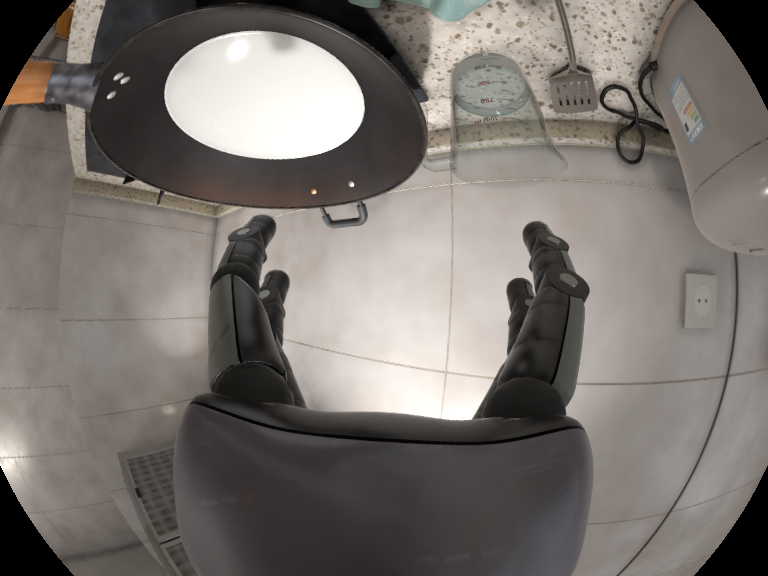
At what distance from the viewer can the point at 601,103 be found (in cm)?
19.6

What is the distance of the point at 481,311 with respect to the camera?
1.164 ft

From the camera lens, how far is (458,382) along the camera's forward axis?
36.6 centimetres

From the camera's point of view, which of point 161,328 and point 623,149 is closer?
point 623,149

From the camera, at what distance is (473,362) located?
0.357 metres

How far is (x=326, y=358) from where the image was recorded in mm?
494

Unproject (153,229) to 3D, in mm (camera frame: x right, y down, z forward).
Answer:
(-736, -187, 564)

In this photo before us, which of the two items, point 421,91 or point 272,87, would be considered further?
point 421,91

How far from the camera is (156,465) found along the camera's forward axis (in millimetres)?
379

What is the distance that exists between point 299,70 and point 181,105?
0.482 ft

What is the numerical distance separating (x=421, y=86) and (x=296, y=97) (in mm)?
173

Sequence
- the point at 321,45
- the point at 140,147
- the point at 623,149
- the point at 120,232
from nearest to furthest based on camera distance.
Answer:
1. the point at 321,45
2. the point at 140,147
3. the point at 623,149
4. the point at 120,232

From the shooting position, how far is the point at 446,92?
0.278m

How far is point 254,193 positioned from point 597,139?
21.81 inches

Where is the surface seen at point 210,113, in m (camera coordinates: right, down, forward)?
(-0.198, -0.199, 0.194)

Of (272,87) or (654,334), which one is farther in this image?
(654,334)

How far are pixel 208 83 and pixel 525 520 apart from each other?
12.71 inches

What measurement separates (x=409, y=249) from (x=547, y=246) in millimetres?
327

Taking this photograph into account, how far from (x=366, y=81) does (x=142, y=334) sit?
894mm

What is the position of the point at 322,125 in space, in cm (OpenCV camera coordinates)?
(-7.3, -19.3, 25.5)

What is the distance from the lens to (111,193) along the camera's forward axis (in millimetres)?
401

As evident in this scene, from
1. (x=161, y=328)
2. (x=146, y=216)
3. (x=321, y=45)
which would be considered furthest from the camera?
(x=161, y=328)

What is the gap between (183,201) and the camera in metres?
0.637
